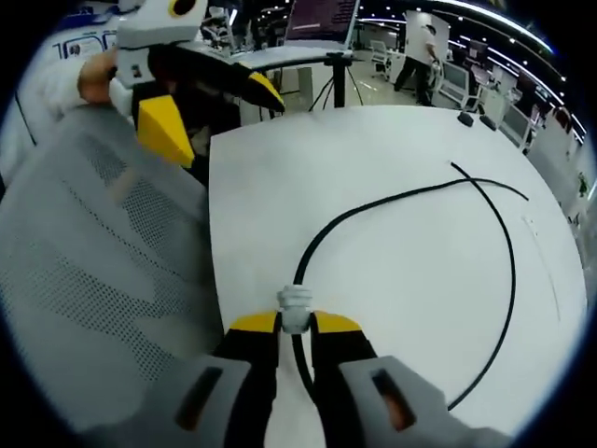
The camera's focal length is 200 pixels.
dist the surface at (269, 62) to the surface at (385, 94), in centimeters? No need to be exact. 329
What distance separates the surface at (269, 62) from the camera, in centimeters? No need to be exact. 27
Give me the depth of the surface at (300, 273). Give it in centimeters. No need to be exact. 19
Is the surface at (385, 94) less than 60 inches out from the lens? no
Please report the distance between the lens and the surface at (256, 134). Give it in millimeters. 362
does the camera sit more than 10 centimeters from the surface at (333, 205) yes
